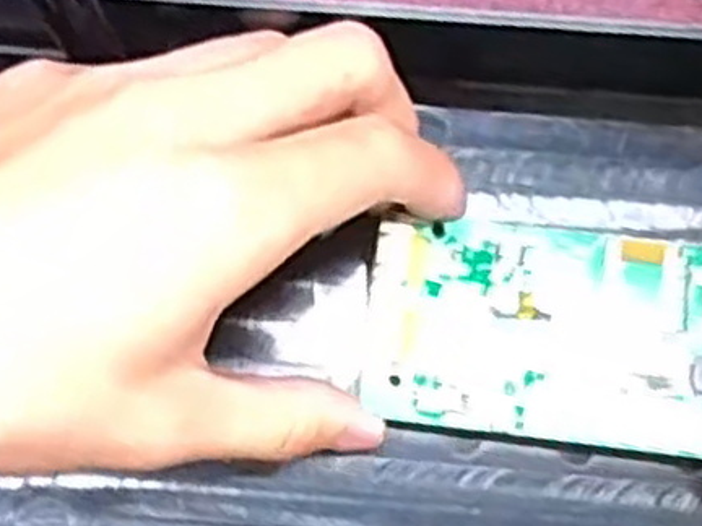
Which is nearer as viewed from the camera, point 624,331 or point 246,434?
point 246,434

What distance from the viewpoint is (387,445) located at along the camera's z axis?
0.867 feet

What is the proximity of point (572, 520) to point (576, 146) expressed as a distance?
89 millimetres

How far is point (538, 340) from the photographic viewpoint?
25.7 centimetres

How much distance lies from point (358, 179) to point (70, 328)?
0.202 feet

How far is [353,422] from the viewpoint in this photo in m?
0.248

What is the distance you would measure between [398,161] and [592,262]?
6.1 centimetres

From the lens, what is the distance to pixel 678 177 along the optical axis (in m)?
0.276

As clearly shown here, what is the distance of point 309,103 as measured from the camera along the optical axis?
0.223 metres

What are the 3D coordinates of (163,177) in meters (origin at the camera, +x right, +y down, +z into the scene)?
(-0.033, -0.015, 0.194)

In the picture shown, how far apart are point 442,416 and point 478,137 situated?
0.069 meters

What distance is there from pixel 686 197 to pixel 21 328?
16.3 cm

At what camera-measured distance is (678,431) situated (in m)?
0.251

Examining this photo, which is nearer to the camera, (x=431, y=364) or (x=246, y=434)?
(x=246, y=434)

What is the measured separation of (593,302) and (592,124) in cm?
4.7

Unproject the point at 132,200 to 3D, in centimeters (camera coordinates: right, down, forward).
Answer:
(-3.8, -1.1, 19.4)

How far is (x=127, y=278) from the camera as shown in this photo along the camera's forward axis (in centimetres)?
19.5

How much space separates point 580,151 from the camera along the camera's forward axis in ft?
0.904

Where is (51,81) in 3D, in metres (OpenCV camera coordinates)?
(-0.061, -0.037, 0.222)

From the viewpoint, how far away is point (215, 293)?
20.4cm
